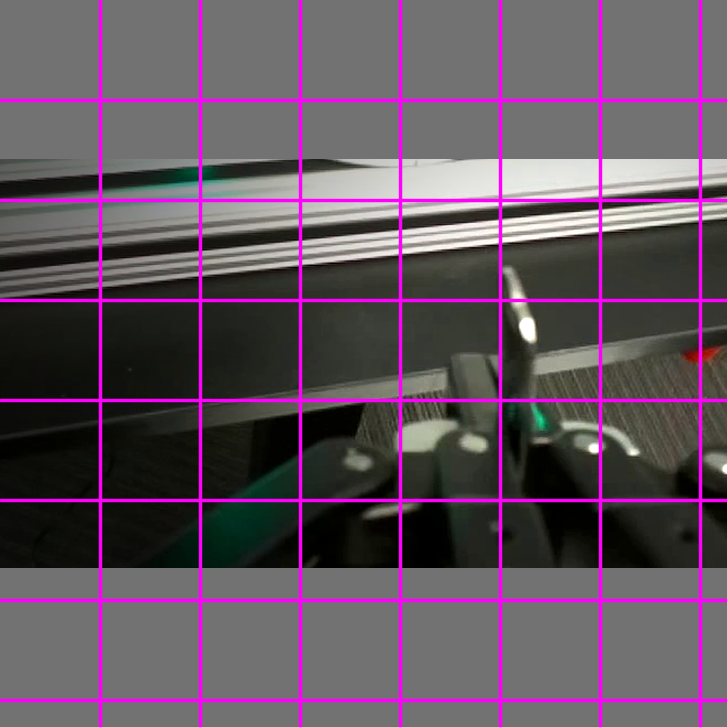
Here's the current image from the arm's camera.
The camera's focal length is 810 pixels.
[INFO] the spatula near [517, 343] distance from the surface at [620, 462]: 3 centimeters.
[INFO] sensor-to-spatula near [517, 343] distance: 15 centimeters.
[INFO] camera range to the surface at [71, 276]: 28 centimeters.
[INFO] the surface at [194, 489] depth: 117 centimeters.
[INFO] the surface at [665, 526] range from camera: 10 centimeters.
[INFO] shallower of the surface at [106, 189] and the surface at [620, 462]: The surface at [620, 462].
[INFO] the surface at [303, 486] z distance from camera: 11 centimeters.
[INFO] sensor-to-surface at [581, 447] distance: 13 centimeters.
